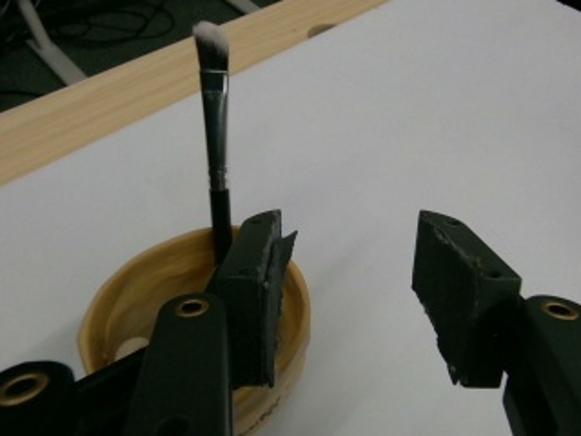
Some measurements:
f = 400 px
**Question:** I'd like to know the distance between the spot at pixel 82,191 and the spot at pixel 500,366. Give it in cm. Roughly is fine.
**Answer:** 26 centimeters.

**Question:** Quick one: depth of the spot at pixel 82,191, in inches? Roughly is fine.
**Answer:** 10 inches.

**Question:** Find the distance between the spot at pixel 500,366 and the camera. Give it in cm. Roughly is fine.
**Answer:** 7 centimeters.

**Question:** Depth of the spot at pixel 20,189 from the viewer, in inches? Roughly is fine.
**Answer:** 10 inches.

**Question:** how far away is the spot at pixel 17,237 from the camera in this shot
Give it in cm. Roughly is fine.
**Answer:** 24 centimeters.

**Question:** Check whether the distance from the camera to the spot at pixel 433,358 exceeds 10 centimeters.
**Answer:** Yep.

